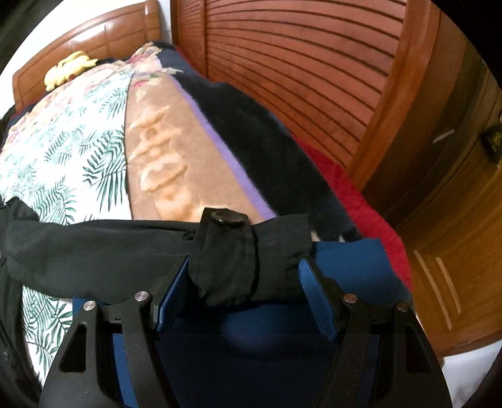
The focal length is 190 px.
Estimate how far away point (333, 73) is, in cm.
19.4
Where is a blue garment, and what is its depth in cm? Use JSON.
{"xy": [265, 354], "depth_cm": 9.5}
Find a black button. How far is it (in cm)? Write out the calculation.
Pixel: (225, 217)
Endpoints: (211, 214), (244, 221)
Apparent size = √((244 - 211)² + (221 - 214)²) = 34 px
True size ≈ 2.4 cm
Distance from the camera = focal length · true size / apparent size = 190 · 2.4 / 34 = 13.4 cm
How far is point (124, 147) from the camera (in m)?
0.23
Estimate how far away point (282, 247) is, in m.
0.13
